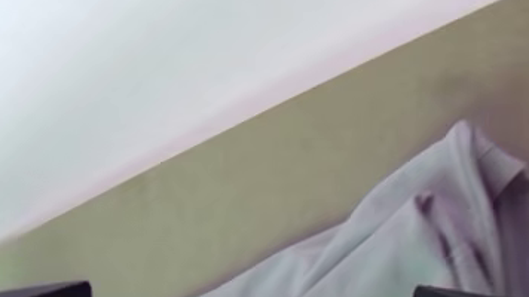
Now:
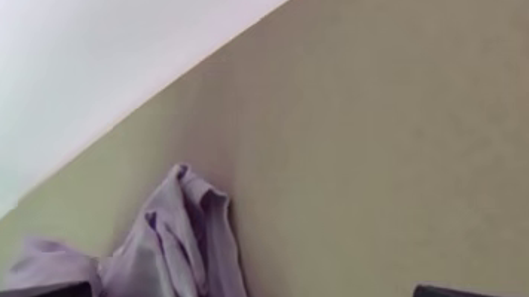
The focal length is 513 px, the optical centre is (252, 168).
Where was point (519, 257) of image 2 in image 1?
out of view
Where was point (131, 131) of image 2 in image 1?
[92, 213]
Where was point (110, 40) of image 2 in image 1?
[71, 128]
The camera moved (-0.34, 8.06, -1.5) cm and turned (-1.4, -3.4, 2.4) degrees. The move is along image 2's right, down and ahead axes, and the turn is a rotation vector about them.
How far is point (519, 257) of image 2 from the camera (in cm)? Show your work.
Match in image 1: out of view, so can't triangulate
Estimated depth ≈ 24.5 cm
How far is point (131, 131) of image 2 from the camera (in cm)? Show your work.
Match in image 1: (92, 213)
Lens distortion: too large to triangulate
Estimated depth ≈ 53.5 cm
